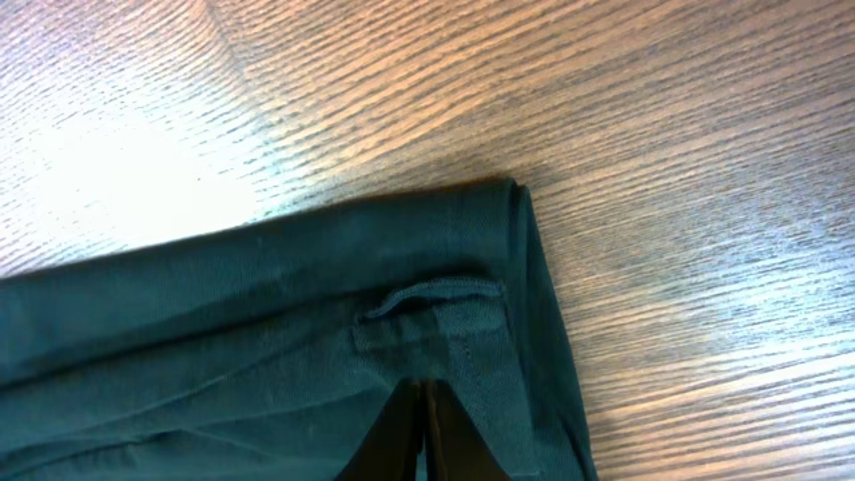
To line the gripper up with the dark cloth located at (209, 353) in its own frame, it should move 87 millimetres left and 43 millimetres down.
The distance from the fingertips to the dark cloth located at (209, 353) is 118 millimetres.
